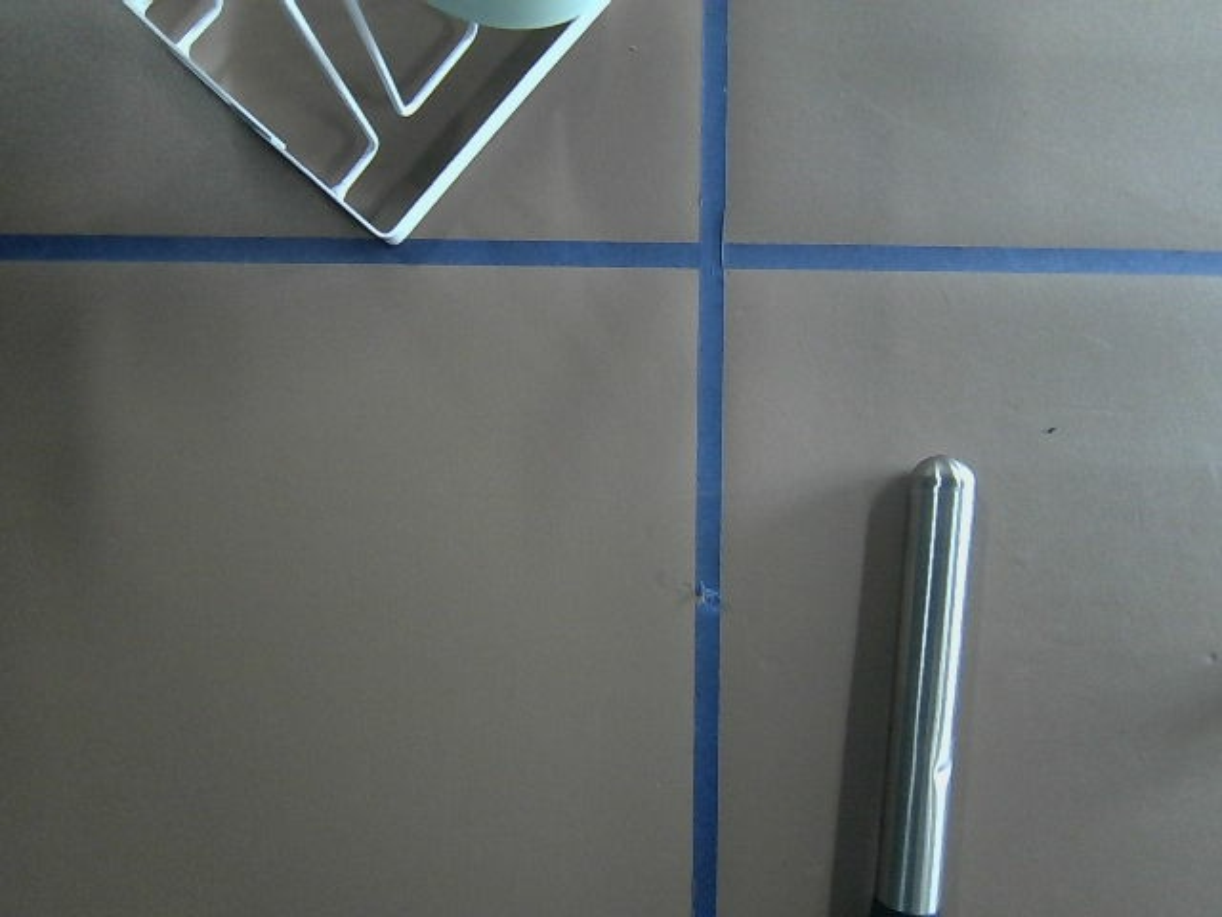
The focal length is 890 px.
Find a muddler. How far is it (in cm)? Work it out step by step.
Position in the image: (927, 690)
Endpoints: (895, 685), (959, 691)
Span in pixels = √((959 − 895)² + (691 − 685)²) = 64 px
Actual span ≈ 2.4 cm
Distance from the camera = focal length × actual span ÷ span in pixels = 890 × 2.4 ÷ 64 = 33.4 cm
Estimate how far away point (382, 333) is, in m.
0.340
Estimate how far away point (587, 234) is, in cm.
34.1
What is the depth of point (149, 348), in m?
0.336
